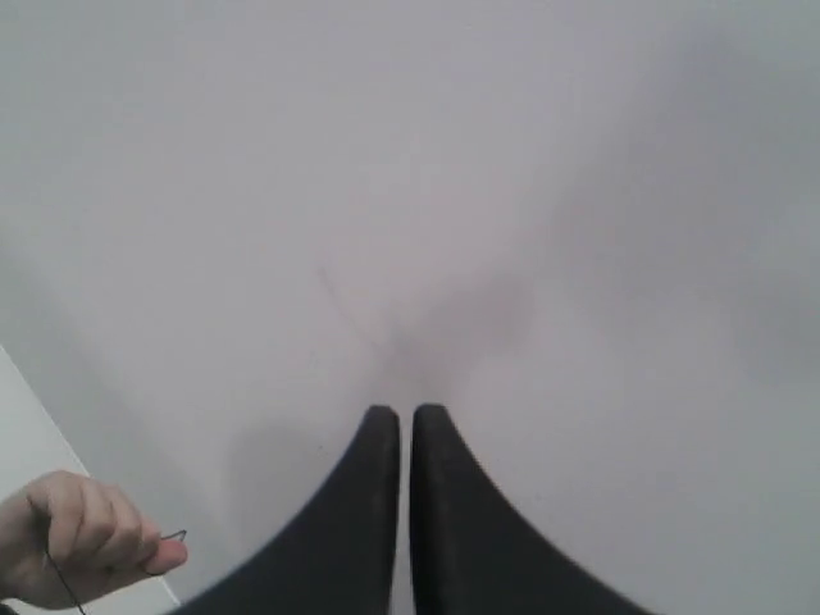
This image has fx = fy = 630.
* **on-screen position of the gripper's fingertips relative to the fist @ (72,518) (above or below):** above
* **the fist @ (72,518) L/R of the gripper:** left
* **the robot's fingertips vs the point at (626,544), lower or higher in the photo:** higher
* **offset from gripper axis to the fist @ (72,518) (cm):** 21.1 left; 21.3 down
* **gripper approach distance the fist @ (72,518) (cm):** 22.9
